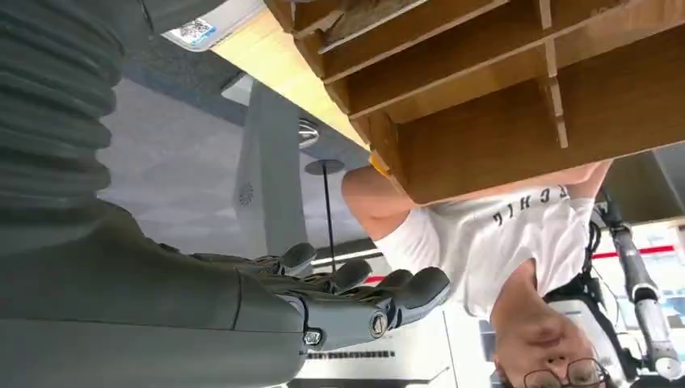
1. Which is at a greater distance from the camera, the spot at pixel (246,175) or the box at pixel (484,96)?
spot at pixel (246,175)
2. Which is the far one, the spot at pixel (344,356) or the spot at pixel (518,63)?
spot at pixel (344,356)
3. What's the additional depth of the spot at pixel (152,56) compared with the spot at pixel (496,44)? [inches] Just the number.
45.4
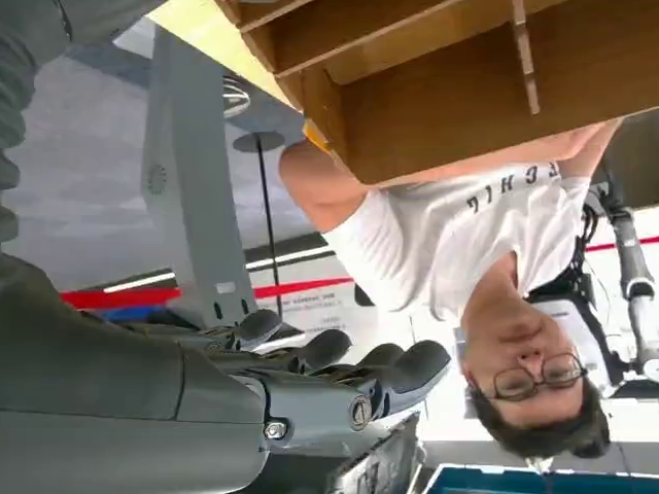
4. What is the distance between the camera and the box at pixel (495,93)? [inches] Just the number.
9.0
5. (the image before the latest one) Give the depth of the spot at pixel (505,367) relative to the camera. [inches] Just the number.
25.6
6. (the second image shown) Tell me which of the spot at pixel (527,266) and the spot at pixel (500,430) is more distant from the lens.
spot at pixel (527,266)
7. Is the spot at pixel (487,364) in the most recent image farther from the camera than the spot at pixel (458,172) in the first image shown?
yep
